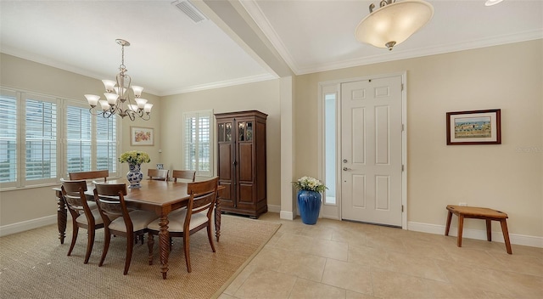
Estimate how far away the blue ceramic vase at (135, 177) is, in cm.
266.8
